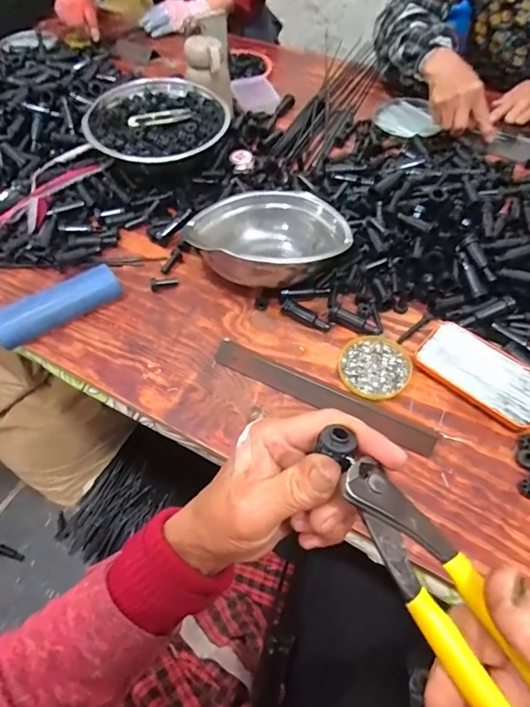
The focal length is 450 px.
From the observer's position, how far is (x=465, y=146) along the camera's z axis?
806 mm

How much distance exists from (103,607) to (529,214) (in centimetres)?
74.8

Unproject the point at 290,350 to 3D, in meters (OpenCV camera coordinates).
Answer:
(0.032, -0.004, 0.565)

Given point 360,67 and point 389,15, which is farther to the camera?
point 360,67

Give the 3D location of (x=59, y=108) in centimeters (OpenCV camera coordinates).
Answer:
(-34.9, -41.6, 77.1)

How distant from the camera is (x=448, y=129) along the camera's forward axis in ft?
2.593

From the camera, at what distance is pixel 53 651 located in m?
0.290

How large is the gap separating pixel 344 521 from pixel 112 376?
0.393 meters

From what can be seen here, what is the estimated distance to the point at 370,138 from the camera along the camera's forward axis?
0.811 meters

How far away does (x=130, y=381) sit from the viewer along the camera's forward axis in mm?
551

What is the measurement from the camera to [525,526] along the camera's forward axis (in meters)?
0.441

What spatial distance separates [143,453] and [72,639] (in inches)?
33.89

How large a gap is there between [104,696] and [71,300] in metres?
0.446

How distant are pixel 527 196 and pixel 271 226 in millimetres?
414

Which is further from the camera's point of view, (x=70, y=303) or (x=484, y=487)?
(x=70, y=303)

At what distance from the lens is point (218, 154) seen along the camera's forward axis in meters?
0.751

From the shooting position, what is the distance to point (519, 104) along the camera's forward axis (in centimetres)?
81.7

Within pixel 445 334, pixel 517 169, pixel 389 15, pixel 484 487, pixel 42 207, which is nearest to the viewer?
pixel 484 487

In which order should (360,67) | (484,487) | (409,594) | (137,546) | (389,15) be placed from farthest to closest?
(360,67)
(389,15)
(484,487)
(137,546)
(409,594)

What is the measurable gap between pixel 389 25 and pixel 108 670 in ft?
3.613

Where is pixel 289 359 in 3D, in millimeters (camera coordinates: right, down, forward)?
(30, 7, 559)

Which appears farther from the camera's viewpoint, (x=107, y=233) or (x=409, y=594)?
(x=107, y=233)

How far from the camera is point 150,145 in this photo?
72.5 cm
